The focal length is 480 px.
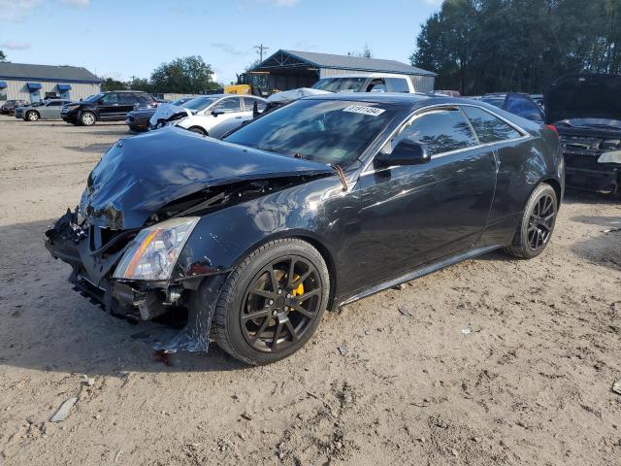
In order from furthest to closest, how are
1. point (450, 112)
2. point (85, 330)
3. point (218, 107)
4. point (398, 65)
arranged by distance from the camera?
1. point (398, 65)
2. point (218, 107)
3. point (450, 112)
4. point (85, 330)

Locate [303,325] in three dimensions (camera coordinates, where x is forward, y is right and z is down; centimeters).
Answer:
(309, -5, 60)

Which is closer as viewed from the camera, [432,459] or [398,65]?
[432,459]

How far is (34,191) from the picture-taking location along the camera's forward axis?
7.54 meters

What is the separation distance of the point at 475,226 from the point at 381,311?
1126mm

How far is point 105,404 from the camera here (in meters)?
2.60

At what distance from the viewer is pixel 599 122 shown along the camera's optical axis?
7648mm

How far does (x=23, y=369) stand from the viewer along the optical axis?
2885 mm

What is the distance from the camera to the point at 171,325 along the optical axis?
2.79 m

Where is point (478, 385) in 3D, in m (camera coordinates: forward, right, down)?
(2.86, 1.01, 0.92)

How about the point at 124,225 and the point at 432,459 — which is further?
the point at 124,225

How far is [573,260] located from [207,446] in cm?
426

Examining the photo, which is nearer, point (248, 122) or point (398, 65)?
point (248, 122)

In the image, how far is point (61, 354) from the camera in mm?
3045

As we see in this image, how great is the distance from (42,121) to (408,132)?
3246 cm

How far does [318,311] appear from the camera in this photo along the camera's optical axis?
312cm

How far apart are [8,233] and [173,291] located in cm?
378

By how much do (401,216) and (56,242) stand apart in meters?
2.41

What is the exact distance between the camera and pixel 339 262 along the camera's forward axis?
10.3 ft

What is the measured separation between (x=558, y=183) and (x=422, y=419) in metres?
3.45

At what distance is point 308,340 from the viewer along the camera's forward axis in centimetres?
316

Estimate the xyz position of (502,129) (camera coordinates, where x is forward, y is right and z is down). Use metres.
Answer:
(4.40, 1.77, -0.95)

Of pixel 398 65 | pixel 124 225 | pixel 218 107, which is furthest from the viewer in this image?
pixel 398 65
